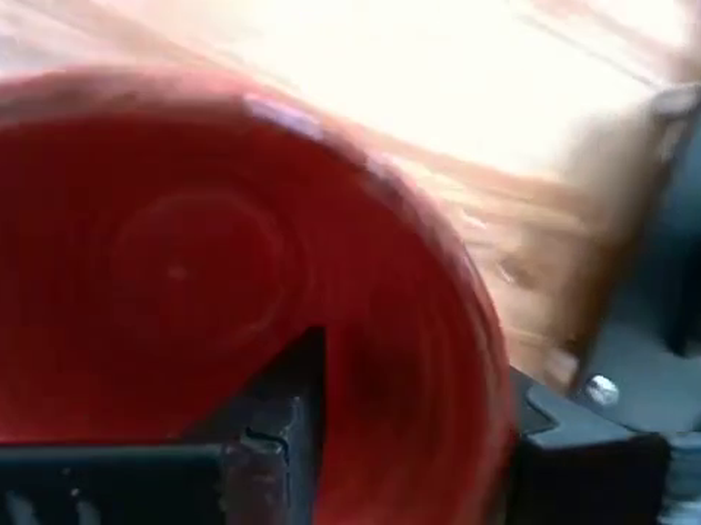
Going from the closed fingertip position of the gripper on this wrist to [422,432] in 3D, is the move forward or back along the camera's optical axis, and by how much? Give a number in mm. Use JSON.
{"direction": "back", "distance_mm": 18}

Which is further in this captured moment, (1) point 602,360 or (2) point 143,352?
(1) point 602,360

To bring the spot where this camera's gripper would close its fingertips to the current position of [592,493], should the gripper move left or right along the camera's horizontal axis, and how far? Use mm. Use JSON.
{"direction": "right", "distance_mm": 18}

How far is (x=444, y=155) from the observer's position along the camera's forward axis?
0.537 ft

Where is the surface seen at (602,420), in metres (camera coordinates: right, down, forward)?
(0.034, 0.022, 0.065)

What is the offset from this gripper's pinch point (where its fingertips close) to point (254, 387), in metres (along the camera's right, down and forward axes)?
(-0.021, 0.000, -0.037)

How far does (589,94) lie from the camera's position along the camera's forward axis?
6.73 inches

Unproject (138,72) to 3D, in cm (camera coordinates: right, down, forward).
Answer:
(-6.3, -5.6, 13.7)

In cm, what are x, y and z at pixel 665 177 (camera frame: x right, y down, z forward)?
(10.4, -2.8, 16.1)

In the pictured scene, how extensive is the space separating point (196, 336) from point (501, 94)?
12.8cm

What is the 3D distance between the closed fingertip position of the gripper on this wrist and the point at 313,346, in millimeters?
24

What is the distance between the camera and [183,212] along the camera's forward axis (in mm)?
133

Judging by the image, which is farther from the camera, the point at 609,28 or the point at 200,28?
the point at 609,28

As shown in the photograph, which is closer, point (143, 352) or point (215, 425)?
point (215, 425)

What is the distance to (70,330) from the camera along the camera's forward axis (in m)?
0.119

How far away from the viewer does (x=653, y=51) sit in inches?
6.81

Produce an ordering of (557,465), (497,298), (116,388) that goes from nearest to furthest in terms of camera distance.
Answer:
(557,465) < (116,388) < (497,298)

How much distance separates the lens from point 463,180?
0.167m

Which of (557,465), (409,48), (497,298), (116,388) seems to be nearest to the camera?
(557,465)

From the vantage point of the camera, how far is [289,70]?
14.6 cm

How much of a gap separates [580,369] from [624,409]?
0.076 ft

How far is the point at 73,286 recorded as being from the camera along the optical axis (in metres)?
0.121

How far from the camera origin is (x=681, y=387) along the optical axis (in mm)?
175

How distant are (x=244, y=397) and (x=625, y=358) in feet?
0.491

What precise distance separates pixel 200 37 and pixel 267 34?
20 mm

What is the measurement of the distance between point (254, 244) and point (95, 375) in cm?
5.5

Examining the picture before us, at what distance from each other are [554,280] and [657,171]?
0.188ft
